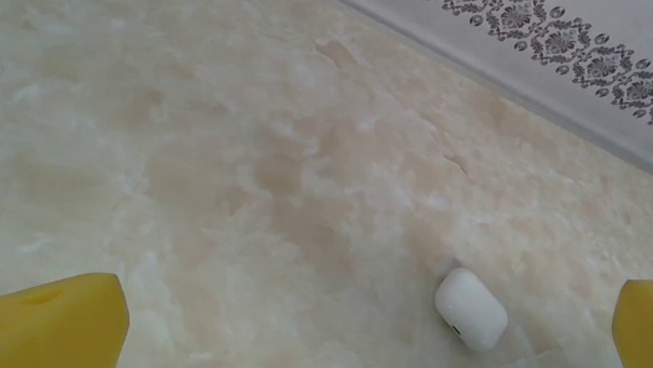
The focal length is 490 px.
How much distance separates the camera from the white charging case?
About 14.7 inches.
The white charging case — how long is it?
About 2.4 inches.
